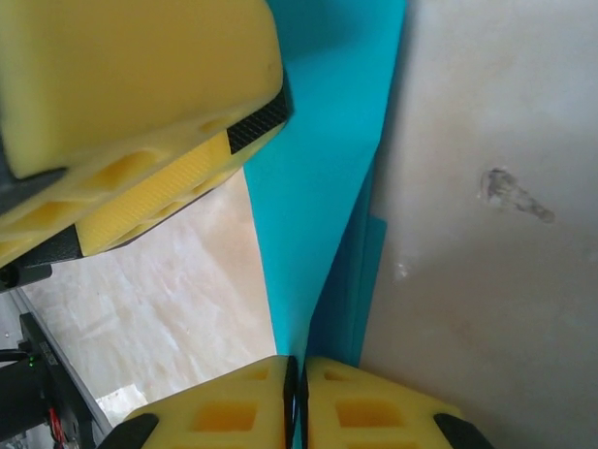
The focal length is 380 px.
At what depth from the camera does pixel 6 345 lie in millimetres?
598

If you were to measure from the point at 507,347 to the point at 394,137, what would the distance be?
0.138ft

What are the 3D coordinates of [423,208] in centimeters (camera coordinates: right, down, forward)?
(2.3, -0.3, 7.1)

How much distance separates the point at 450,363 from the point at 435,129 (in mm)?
44

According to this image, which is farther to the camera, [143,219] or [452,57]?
[143,219]

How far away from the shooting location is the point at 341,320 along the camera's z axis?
0.086 meters

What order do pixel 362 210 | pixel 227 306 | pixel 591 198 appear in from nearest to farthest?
1. pixel 591 198
2. pixel 362 210
3. pixel 227 306

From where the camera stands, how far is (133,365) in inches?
7.89

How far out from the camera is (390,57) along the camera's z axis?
6.8 centimetres

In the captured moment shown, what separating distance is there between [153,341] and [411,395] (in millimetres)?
139

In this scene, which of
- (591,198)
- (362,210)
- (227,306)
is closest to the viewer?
(591,198)

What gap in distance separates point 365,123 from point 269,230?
38 mm

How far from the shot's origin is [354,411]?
7.0 cm

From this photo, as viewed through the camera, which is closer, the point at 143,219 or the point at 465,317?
the point at 465,317

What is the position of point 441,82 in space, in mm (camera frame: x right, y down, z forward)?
(24, -24, 65)

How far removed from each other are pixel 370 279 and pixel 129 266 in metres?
0.138

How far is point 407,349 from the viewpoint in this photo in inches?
3.09

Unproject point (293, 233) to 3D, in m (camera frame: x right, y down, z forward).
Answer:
(-0.001, 0.002, 0.093)

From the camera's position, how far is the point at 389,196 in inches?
2.98

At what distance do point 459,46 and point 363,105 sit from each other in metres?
0.019

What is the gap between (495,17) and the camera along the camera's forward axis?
5.8cm

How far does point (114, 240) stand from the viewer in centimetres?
9.7
